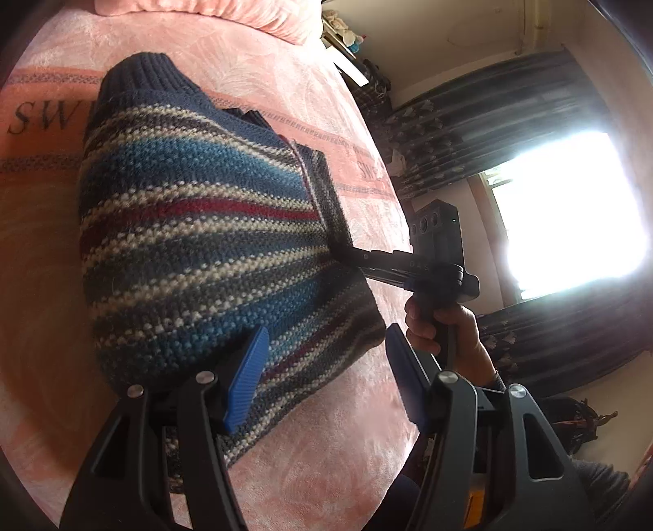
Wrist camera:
(1) what is distance of the spot at pixel (x=475, y=204) to the camera
I need it in centimetres.
Solution: 202 centimetres
(2) Of the spot at pixel (x=498, y=321) and the spot at pixel (x=237, y=469), which sits deeper in the scene?
Solution: The spot at pixel (x=498, y=321)
(3) Which is at a greater distance from the camera, the spot at pixel (x=286, y=482) or the spot at pixel (x=291, y=81)?
Solution: The spot at pixel (x=291, y=81)
(4) distance from camera to the spot at pixel (x=484, y=253)? I need it in centimetres.
Solution: 204 centimetres
(5) Estimate depth: the spot at pixel (x=488, y=328). I need it in centimetres.
Solution: 199 centimetres
